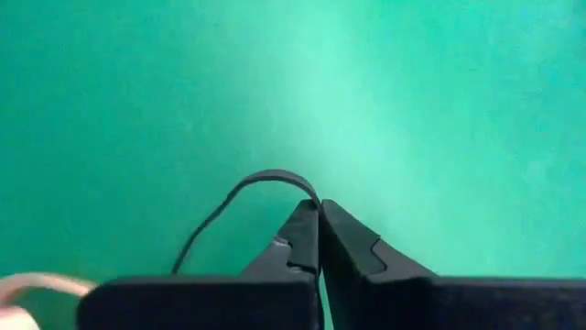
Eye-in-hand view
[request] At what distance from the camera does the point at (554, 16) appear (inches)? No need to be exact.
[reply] 7 inches
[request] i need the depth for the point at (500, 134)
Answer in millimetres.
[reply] 175 millimetres
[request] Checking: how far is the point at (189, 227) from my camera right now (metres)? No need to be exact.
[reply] 0.17 metres
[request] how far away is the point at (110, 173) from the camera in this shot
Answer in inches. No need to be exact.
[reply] 7 inches
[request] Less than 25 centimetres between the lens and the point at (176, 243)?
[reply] yes
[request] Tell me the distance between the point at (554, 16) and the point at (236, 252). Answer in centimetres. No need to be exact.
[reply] 24 centimetres
